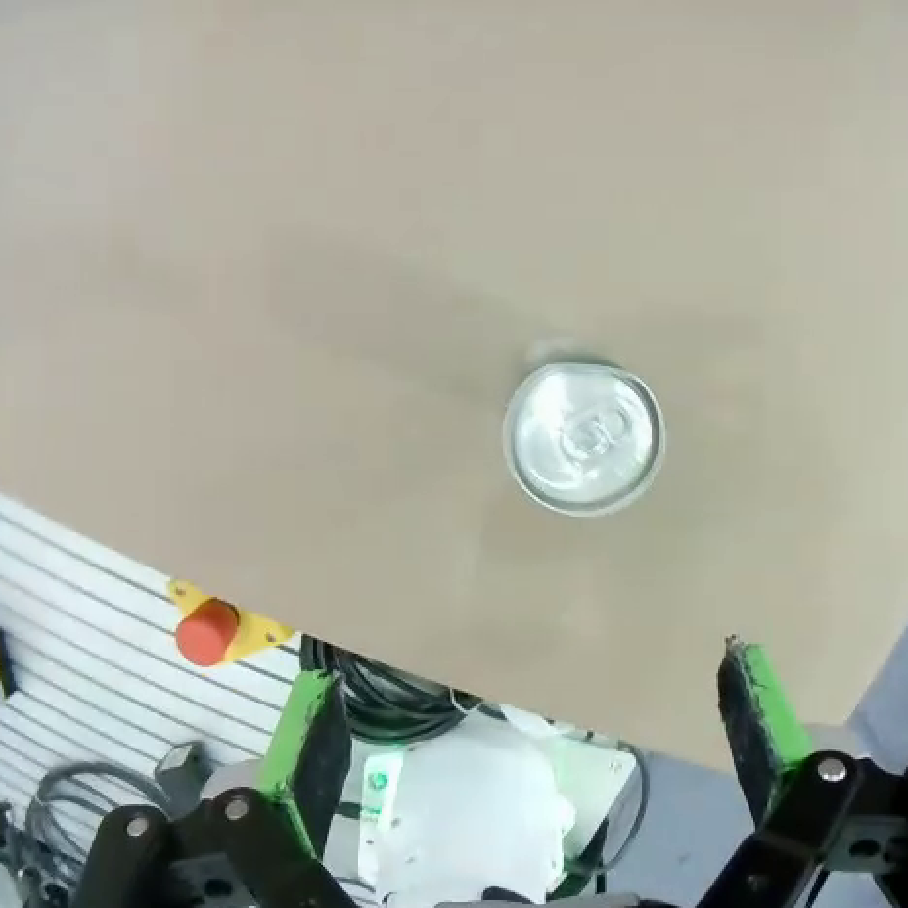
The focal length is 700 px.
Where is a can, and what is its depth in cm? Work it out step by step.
Pixel: (582, 425)
Edge pixels: (503, 438), (664, 438)
Size in the image = 664 - 503 = 161 px
Actual size ≈ 8.3 cm
Distance from the camera = focal length · actual size / size in the image = 700 · 8.3 / 161 = 36.1 cm
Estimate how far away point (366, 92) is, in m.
0.306
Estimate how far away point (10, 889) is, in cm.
52.2
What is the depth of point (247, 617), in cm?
46.0
